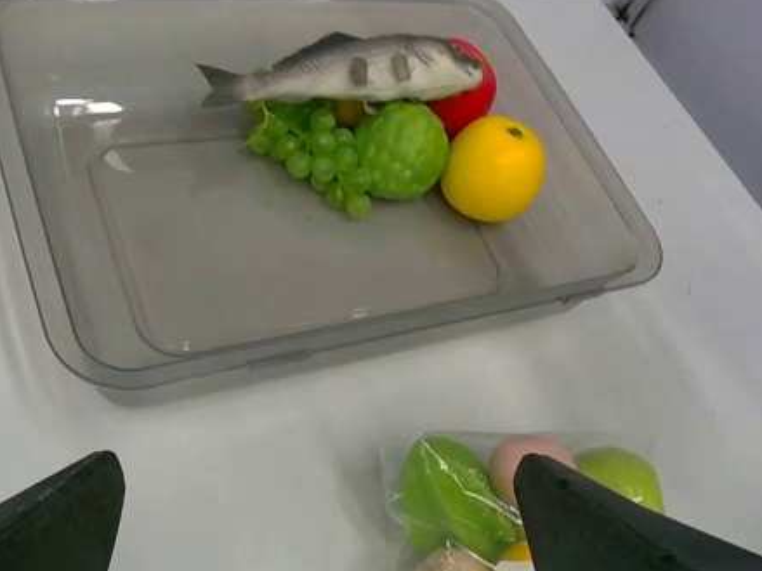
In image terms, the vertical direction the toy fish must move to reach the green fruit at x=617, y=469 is down.
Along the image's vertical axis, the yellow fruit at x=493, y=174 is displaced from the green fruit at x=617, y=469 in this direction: up.
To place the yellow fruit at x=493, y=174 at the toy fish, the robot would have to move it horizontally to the left in the image.
